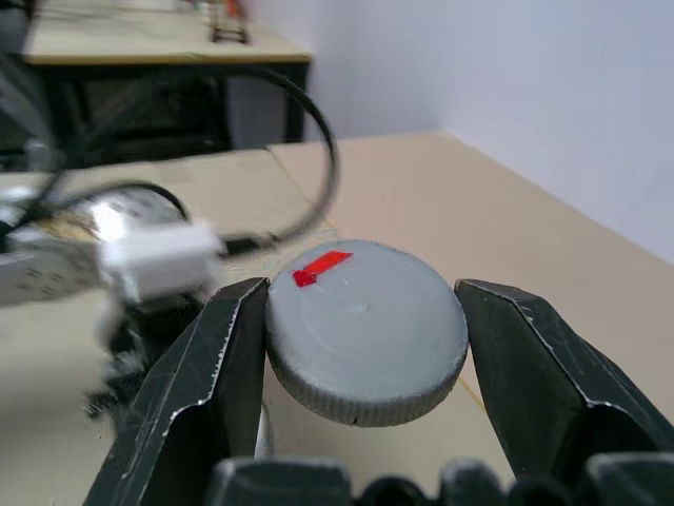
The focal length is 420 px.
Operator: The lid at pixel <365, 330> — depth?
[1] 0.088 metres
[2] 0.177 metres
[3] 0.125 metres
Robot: 1
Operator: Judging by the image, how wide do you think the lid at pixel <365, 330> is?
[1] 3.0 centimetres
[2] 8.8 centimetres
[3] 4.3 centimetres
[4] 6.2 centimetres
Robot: 3
